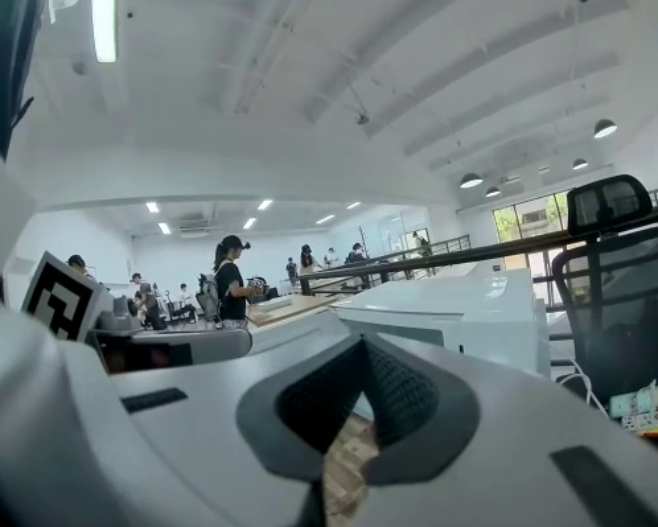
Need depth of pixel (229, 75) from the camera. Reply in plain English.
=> The range from the camera to pixel (229, 75) is 168.0 centimeters.
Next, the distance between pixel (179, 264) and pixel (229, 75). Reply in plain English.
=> A string stretched from pixel (179, 264) to pixel (229, 75) would measure 482.6 centimeters.
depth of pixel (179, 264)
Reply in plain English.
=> The z-distance from the camera to pixel (179, 264) is 493.9 centimeters.
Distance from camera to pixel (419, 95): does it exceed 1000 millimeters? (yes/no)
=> Yes.
